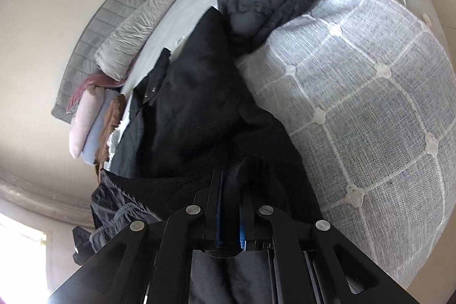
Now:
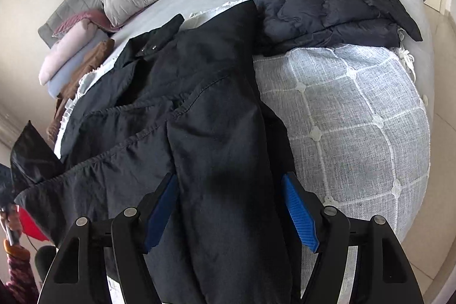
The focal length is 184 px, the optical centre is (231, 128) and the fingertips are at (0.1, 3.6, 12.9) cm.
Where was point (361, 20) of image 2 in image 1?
out of view
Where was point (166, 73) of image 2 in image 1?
[166, 113]
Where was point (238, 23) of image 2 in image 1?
[208, 35]
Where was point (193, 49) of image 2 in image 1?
[180, 80]
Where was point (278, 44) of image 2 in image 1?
[254, 35]
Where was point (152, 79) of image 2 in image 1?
[159, 121]
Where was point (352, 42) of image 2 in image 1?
out of view
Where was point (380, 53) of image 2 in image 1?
out of view
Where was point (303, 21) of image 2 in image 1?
[262, 2]
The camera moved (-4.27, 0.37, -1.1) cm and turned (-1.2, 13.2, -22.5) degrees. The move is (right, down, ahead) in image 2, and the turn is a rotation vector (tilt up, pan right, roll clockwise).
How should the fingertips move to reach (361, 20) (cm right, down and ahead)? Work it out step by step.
In image 1: out of view, so can't triangulate
Depth by eye ≈ 15.6 cm
Right of the camera ≈ 16.3 cm
Down from the camera ≈ -13.5 cm
From the fingertips = (right, down, depth) − fingertips = (16.3, -13.5, 15.6) − (0.1, 3.6, 12.9) = (16.2, -17.1, 2.7) cm
Between the fingers? no
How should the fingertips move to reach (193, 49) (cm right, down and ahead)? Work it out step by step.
In image 1: (180, 80)
Lens distortion: small
With the camera's turn undone = (180, 80) rotated by (1.2, -13.2, 22.5) degrees = (157, 46)
Disparity in x = 157 − 193 = -36 px
Pixels from centre = 157 − 231 = -74 px
Depth = (focal length × move right − pixels from centre × move ahead) ÷ disparity = (184 × (-4.27) − (-74) × (-1.1)) ÷ (-36) = (-785.68 − 81.4) ÷ (-36) = -867.08 ÷ (-36) = 24.1 cm
Right of the camera ≈ -5.4 cm
Down from the camera ≈ -11.2 cm
From the fingertips = (right, down, depth) − fingertips = (-5.4, -11.2, 24.1) − (0.1, 3.6, 12.9) = (-5.5, -14.8, 11.2) cm
Between the fingers? no
